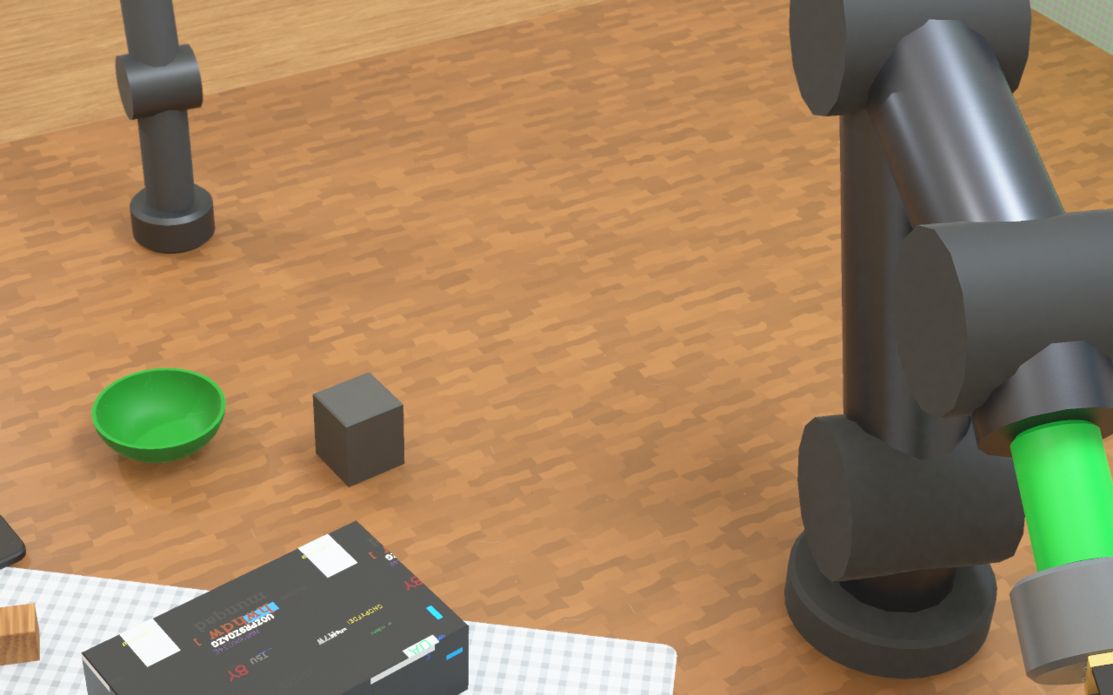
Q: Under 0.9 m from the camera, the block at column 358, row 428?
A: No
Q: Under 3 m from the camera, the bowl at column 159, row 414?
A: Yes
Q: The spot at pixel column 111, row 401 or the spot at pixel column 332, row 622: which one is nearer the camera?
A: The spot at pixel column 332, row 622
